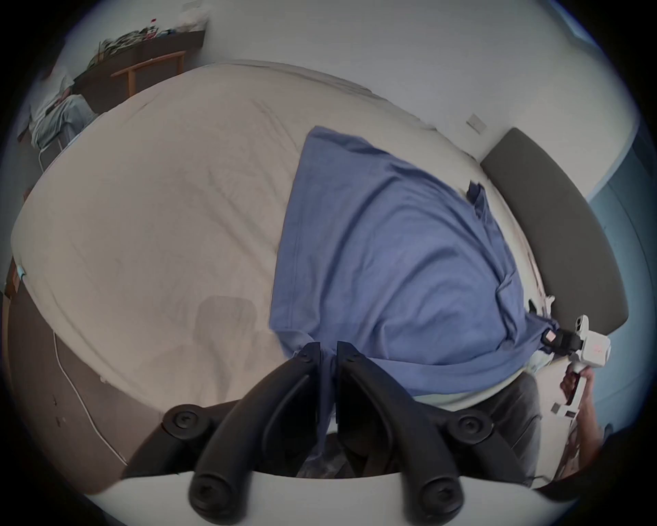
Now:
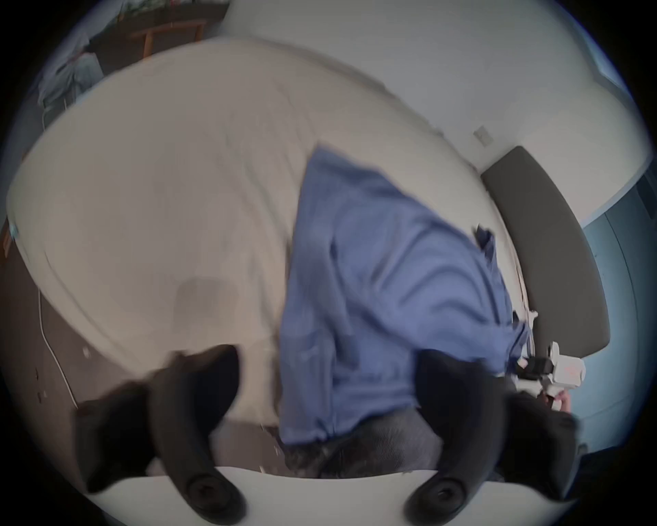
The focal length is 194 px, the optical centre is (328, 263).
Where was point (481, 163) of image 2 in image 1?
[478, 152]
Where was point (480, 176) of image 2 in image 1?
[480, 164]
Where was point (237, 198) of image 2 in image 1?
[220, 225]
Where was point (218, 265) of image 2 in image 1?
[206, 294]
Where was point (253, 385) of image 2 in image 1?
hidden
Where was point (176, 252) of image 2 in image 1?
[166, 285]
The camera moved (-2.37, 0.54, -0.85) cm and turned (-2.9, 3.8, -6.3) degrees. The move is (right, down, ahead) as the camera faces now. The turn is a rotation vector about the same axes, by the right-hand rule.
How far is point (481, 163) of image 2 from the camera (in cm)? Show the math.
Match in image 1: (478, 152)
Lens distortion: too large to triangulate
Depth ~ 114.2 cm
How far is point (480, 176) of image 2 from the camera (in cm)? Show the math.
Match in image 1: (480, 164)
Lens distortion: too large to triangulate
Depth ~ 118.1 cm
